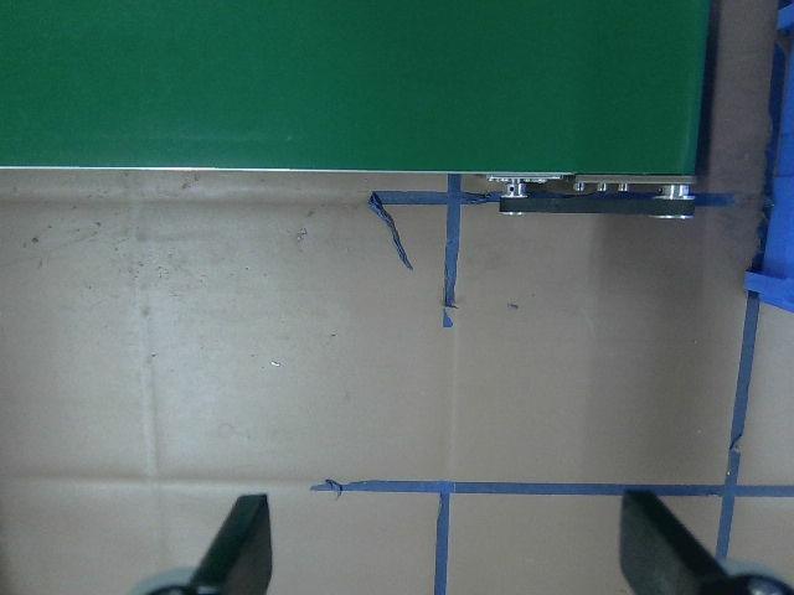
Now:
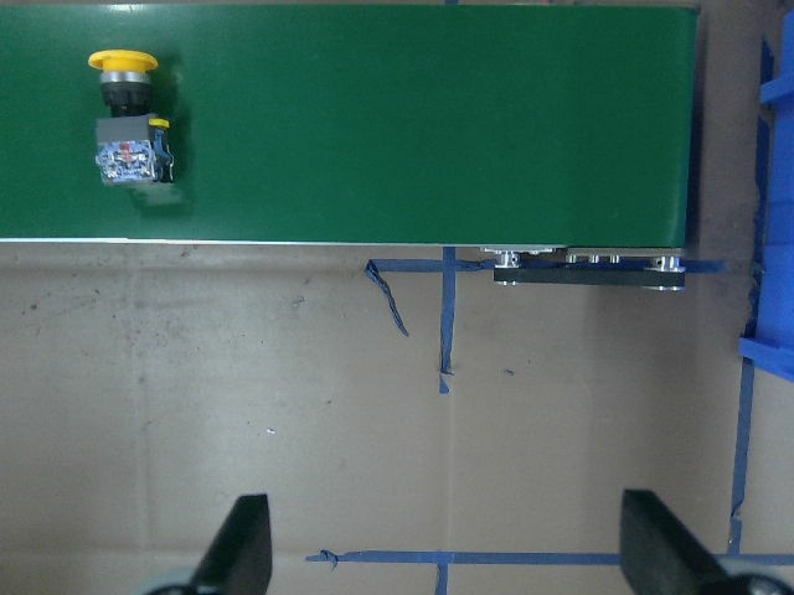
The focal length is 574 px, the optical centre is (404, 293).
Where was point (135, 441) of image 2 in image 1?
[141, 374]
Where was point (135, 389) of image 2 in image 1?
[140, 322]
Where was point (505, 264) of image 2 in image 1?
[511, 194]
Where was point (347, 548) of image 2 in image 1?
[352, 478]
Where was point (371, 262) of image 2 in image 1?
[375, 194]
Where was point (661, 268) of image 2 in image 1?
[670, 196]
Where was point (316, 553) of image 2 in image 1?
[321, 482]
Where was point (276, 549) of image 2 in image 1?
[281, 479]
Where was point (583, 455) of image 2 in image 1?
[585, 388]
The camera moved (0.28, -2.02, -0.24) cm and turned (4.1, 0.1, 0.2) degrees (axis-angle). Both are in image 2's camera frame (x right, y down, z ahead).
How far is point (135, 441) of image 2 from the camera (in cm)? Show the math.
Match in image 1: (141, 374)
Lens distortion: small
With the camera's turn undone = (141, 374) rotated by (-4.1, -0.1, -0.2) degrees = (137, 417)
Parallax in y = 417 - 441 = -24 px
Pixels from centre = 417 - 293 = 124 px
Depth = (focal length * move down - pixels from centre * move ahead) / parallax = (574 * (-2.02) - 124 * (-0.24)) / (-24) = (-1159.48 - (-29.76)) / (-24) = -1129.72 / (-24) = 47.1 cm
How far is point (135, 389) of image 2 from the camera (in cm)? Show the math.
Match in image 1: (140, 322)
Lens distortion: small
With the camera's turn undone = (140, 322) rotated by (-4.1, -0.1, -0.2) degrees = (137, 364)
Parallax in y = 364 - 389 = -25 px
Pixels from centre = 364 - 293 = 71 px
Depth = (focal length * move down - pixels from centre * move ahead) / parallax = (574 * (-2.02) - 71 * (-0.24)) / (-25) = (-1159.48 - (-17.04)) / (-25) = -1142.44 / (-25) = 45.7 cm
